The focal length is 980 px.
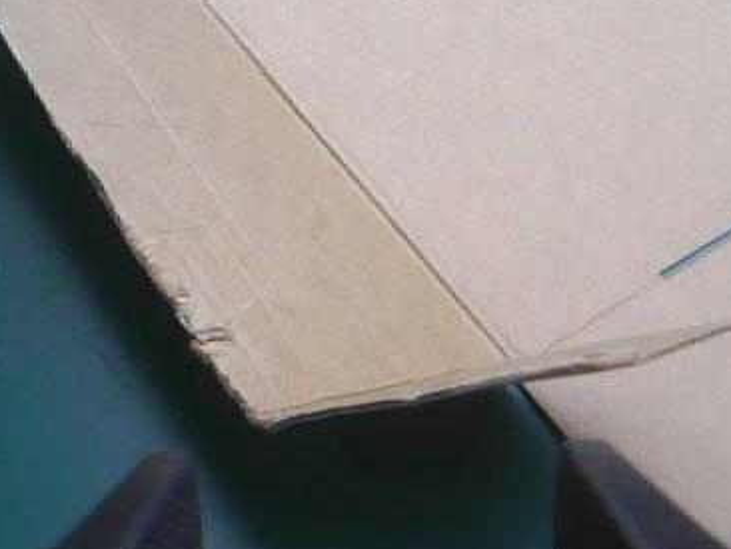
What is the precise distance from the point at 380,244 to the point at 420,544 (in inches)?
3.58

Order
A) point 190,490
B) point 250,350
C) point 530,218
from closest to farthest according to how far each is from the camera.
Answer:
1. point 190,490
2. point 250,350
3. point 530,218

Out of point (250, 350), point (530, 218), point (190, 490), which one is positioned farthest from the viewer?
point (530, 218)

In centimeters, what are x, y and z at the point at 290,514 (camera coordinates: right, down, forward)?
(-1.9, 6.2, 25.5)

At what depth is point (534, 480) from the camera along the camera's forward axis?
263 millimetres

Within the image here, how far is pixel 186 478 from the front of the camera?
0.364 feet

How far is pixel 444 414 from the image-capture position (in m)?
0.27

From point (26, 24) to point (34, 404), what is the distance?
10.5cm

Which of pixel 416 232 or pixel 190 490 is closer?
pixel 190 490

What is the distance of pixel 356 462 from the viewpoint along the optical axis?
0.26 metres

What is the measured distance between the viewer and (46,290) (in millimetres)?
289

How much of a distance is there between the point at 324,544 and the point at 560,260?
114 millimetres

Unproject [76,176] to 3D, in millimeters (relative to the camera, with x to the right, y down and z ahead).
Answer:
(-91, -31, 313)

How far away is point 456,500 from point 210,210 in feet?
0.33

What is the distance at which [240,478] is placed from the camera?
0.26 meters

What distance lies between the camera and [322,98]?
1.105ft

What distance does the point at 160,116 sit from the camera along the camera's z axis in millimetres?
282

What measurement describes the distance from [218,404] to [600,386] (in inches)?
4.20

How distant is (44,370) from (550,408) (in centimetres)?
14.0

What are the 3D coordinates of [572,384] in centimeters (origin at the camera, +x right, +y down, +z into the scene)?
(5.8, 3.1, 27.9)

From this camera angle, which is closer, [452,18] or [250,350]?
[250,350]

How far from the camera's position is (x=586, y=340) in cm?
28.8
